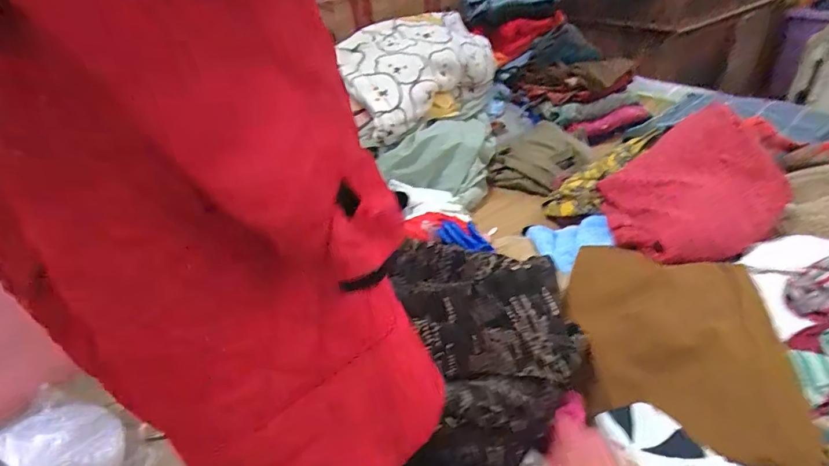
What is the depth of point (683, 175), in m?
0.70
